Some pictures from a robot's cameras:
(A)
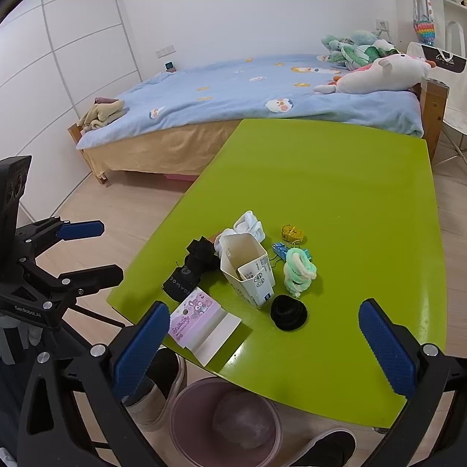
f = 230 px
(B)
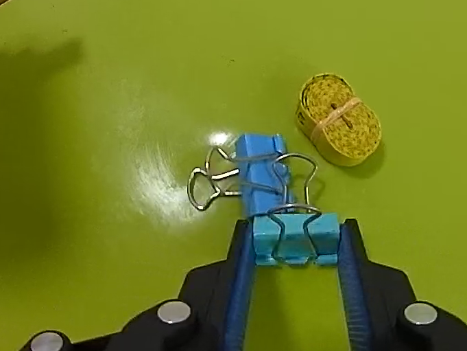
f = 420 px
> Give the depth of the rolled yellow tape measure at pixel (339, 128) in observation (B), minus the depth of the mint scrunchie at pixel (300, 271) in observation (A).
-10.0 centimeters.
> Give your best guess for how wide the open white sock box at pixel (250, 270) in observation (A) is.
Around 4.6 centimeters.
